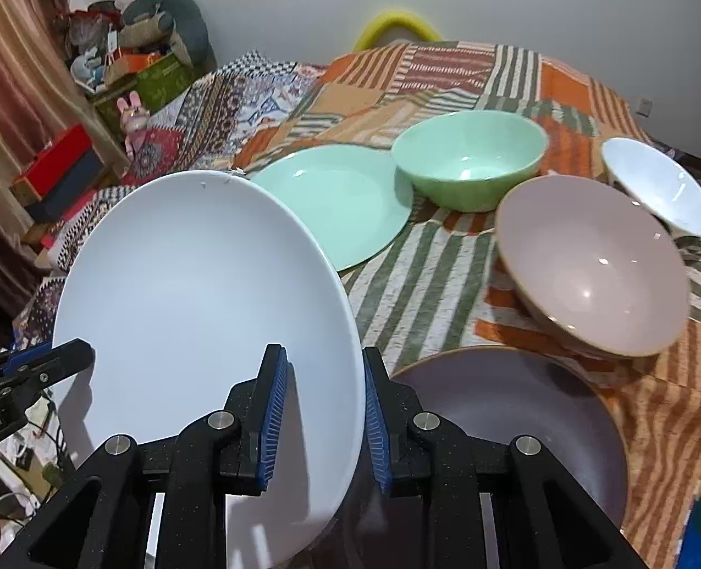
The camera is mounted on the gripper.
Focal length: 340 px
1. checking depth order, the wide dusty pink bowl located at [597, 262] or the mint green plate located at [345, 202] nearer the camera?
the wide dusty pink bowl
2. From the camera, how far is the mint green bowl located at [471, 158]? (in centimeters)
31.1 centimeters
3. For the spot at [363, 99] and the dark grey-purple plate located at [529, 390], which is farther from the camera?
the spot at [363, 99]
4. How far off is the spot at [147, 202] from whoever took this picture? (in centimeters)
14.5 centimeters
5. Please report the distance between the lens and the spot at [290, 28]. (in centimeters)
118.6 centimeters
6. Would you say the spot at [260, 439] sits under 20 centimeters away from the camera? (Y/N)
Y
